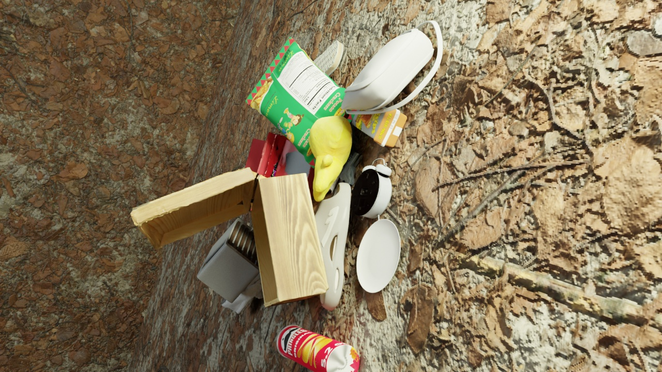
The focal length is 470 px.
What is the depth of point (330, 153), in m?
0.967
